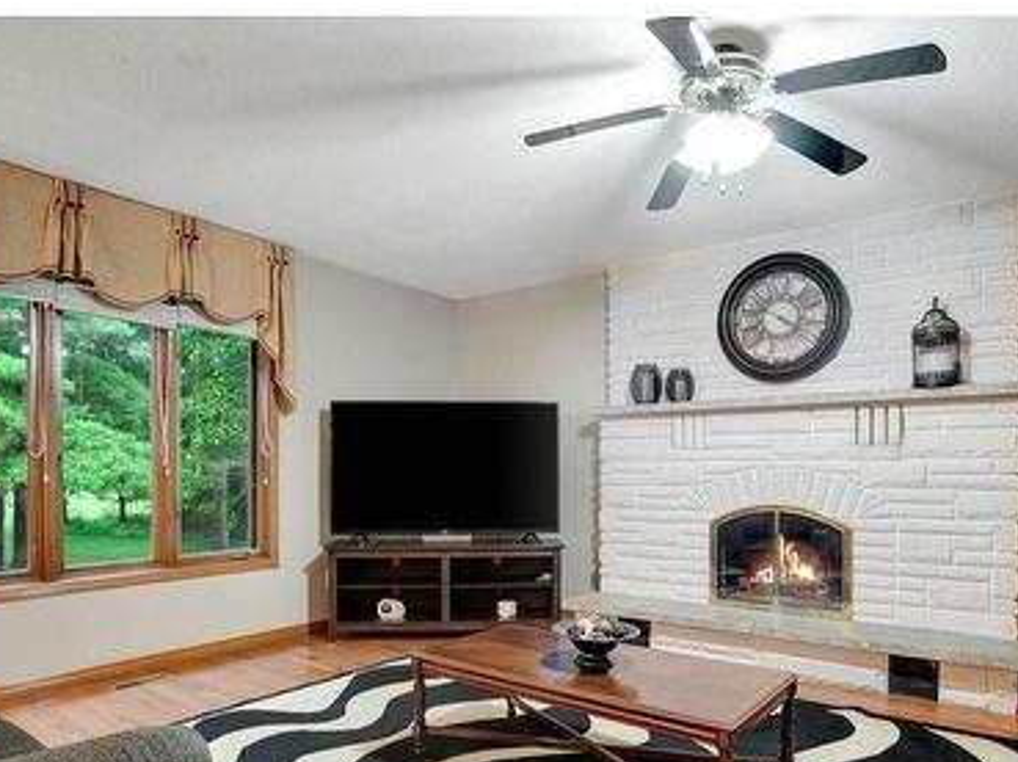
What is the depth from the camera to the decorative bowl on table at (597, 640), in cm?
225.6
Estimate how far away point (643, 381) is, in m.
4.180
